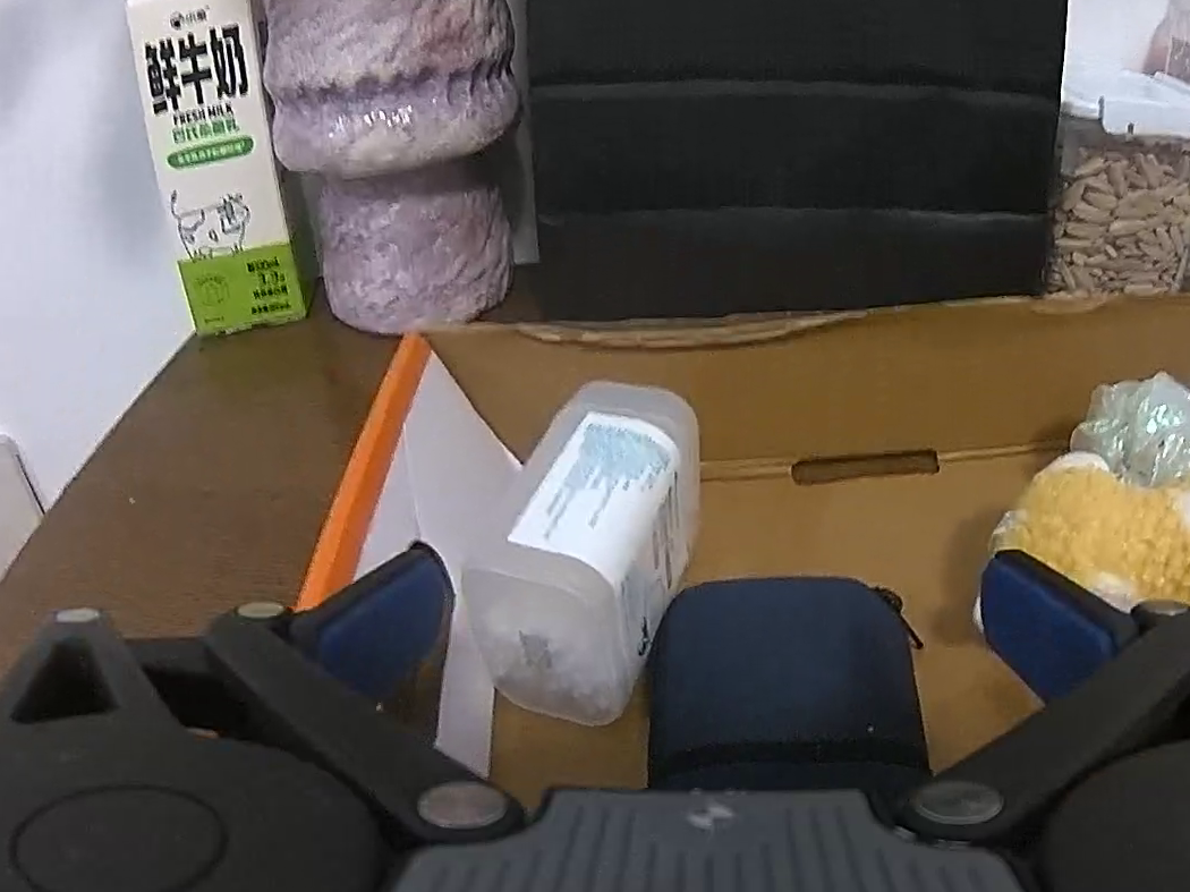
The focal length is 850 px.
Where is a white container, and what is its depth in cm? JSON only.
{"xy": [572, 575], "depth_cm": 19.8}
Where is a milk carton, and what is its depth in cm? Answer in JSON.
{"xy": [195, 33], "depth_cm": 36.0}
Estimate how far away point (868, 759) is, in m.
0.181
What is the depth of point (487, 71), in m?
0.390
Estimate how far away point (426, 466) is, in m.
0.247
